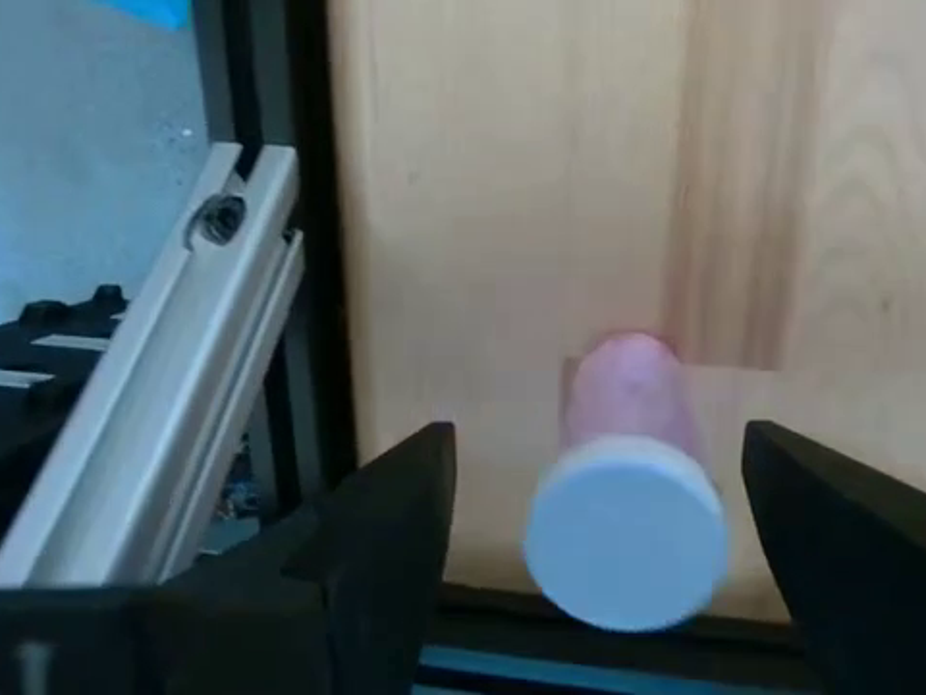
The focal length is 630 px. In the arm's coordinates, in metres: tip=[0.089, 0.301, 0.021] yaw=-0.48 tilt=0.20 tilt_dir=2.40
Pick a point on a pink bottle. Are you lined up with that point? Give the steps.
Pink bottle: at (626, 506)
Going straight down, the gripper lands at: (616, 448)
Error right in the picture ≈ 0.005 m
Error up in the picture ≈ 0.010 m (measured in the arm's xy plane; from this camera angle, the point appears below the landing spot)
Picture right, in the arm's axes = (cos(yaw), sin(yaw)) = (cos(-0.48), sin(-0.48)) = (0.887, -0.462)
Picture up, in the arm's axes = (-sin(yaw), cos(yaw)) = (0.462, 0.887)
Move = error right × picture right + error up × picture up = 0.005 × (0.887, -0.462) + 0.010 × (0.462, 0.887) = (0.009, 0.007) m
Target = tip + move = (0.089, 0.301) + (0.009, 0.007) = (0.098, 0.308) m
Length of the move = √(0.009² + 0.007²) = 0.011 m
Lined up (within 0.02 m)? 0.011 < 0.02, so yes
